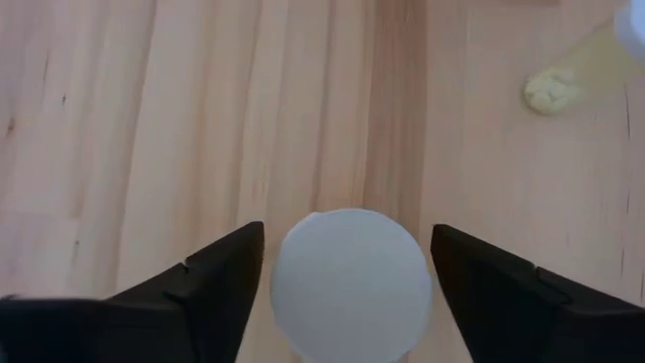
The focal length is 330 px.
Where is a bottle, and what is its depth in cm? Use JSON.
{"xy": [603, 62], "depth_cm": 11.9}
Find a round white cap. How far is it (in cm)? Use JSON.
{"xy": [350, 278], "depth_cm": 8.6}
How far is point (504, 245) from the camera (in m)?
0.15
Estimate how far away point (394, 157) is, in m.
0.15
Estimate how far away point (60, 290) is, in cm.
15.2
